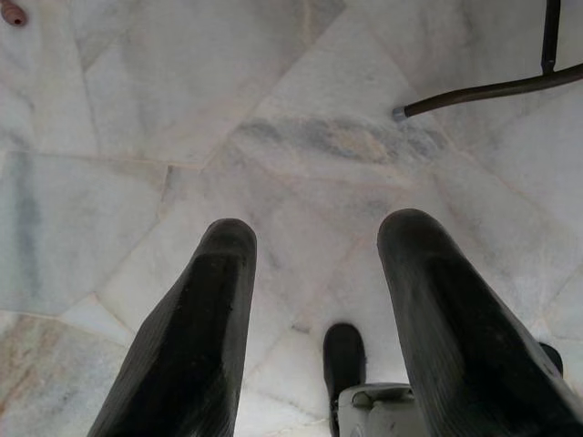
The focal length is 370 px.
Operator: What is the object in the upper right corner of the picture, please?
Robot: A dark, thin tubular piece with a branch
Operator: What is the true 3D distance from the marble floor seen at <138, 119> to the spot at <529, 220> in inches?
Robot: 29.9 inches
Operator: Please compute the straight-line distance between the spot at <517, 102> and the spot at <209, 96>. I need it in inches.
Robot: 23.1 inches
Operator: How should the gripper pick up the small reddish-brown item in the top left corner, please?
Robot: Move over to it, lower the open fingers on either side, and close them gently before lifting.
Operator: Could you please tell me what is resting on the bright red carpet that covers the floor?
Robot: The floor isn't covered by a red carpet; it is bare, pale stone with grey and tan veining.
